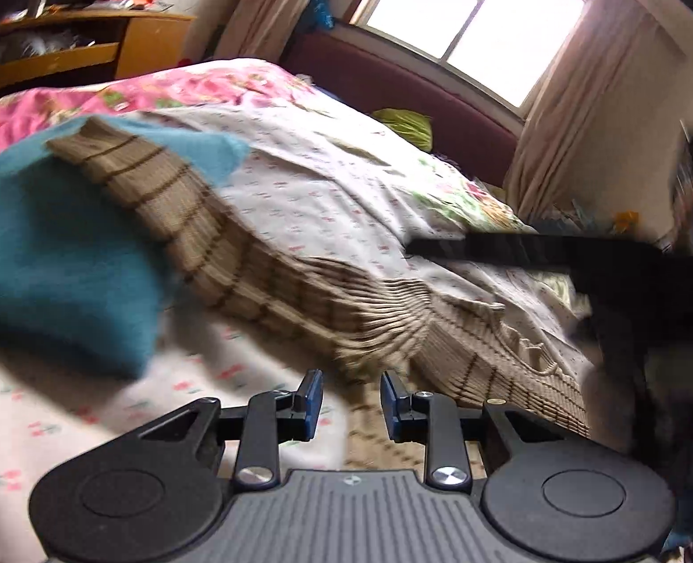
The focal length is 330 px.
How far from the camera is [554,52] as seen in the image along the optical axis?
160.4 centimetres

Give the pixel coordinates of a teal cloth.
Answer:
[59,241]

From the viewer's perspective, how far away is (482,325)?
36.6cm

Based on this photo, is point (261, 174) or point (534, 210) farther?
point (534, 210)

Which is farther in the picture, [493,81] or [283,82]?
[493,81]

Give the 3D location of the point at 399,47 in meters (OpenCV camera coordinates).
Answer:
(0.347, -1.594, 1.817)

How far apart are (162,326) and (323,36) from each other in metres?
2.253

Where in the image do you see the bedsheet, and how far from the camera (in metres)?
(304,178), 0.423 metres

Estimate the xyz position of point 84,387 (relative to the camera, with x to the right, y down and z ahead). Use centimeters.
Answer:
(-14.3, 5.4, 13.1)

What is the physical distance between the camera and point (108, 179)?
162 mm

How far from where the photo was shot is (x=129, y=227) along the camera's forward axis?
0.549 ft

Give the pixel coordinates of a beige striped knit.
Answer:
(269, 276)

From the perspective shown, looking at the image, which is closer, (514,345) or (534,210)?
(514,345)

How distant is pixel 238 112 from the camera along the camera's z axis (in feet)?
1.571

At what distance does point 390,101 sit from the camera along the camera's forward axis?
1866 mm

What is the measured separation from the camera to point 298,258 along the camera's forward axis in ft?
0.929

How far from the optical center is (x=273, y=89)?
0.875 m

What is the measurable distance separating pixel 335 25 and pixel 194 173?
7.472ft

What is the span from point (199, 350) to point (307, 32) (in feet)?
7.571

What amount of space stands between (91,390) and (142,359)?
0.037 meters
